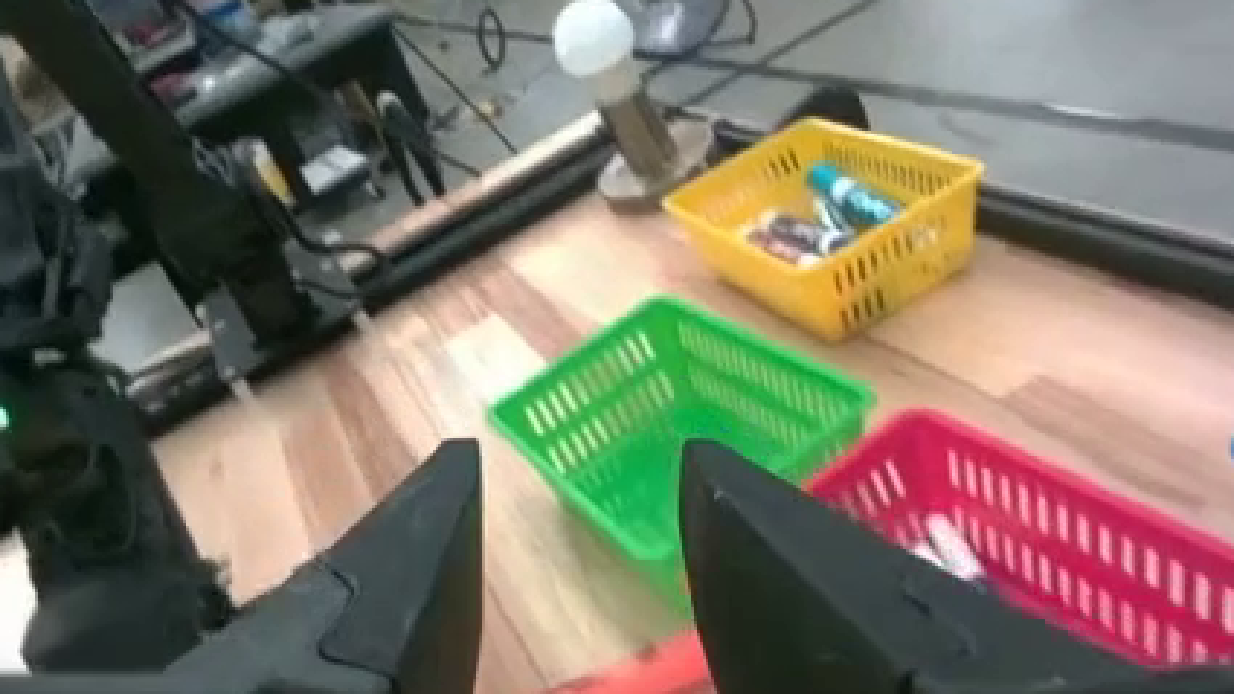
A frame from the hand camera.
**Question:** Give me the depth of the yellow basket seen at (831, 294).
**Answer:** around 461 millimetres

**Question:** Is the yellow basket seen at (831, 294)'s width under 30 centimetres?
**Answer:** yes

